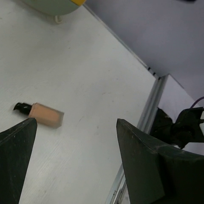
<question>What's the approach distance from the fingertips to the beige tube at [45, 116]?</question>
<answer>4.5 in</answer>
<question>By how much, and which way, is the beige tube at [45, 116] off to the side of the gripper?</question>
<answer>left: 2.7 in</answer>
